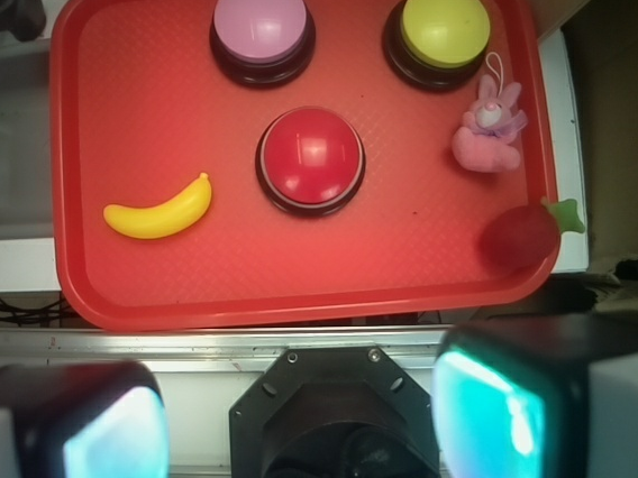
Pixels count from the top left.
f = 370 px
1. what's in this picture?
a red tray seen from above holding three round push buttons in purple, yellow-green and red, a toy banana, a small pink bunny and a dark red toy vegetable with a green top, with parts of a gripper at the bottom.
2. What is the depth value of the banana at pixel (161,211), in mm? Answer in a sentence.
Seen from the camera, the banana at pixel (161,211) lies at a depth of 274 mm.
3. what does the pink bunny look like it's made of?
soft plush fabric
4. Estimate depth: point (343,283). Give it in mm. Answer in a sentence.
The range from the camera to point (343,283) is 299 mm.
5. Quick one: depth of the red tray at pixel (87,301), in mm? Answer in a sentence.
Judging by eye, the red tray at pixel (87,301) is 280 mm from the camera.
